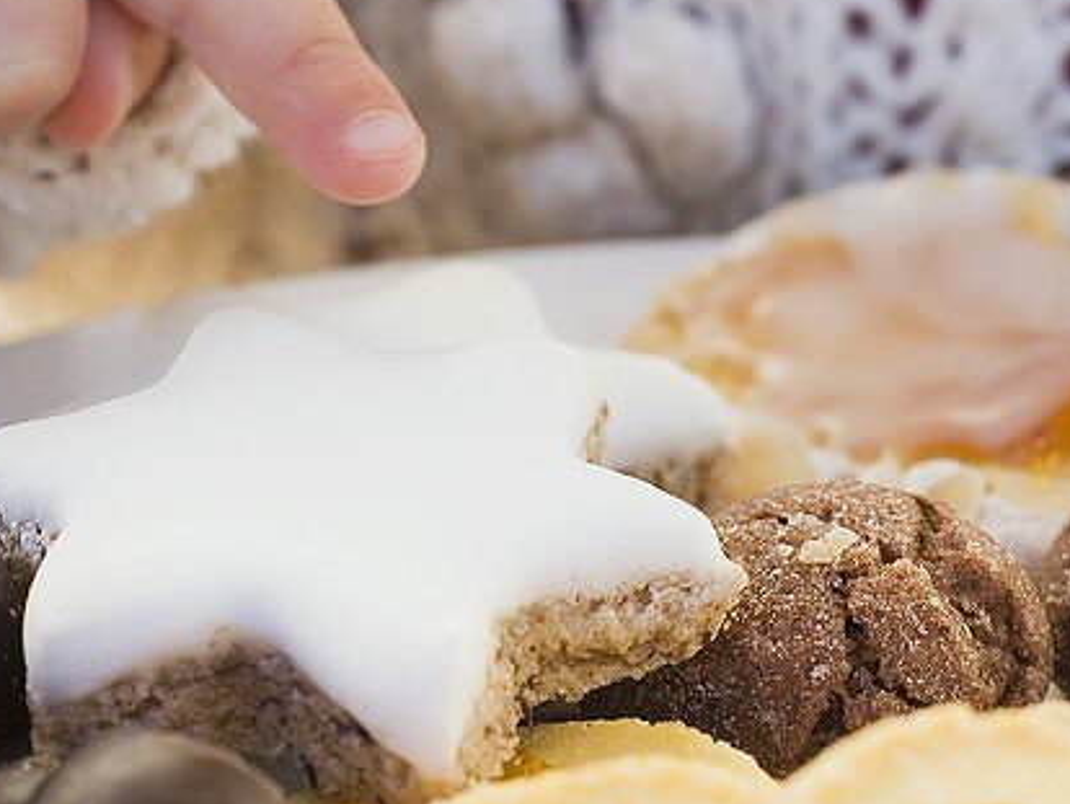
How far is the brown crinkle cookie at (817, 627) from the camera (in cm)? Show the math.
Opposite edges: (580, 709), (1028, 574)
Physical size: about 3.4 cm
Size in pixels = sqrt((1028 - 580)^2 + (709 - 574)^2) = 468 px
Focal length: about 3880 px
Depth = focal length * physical size / size in pixels = 3880 * 3.4 / 468 = 28.2 cm
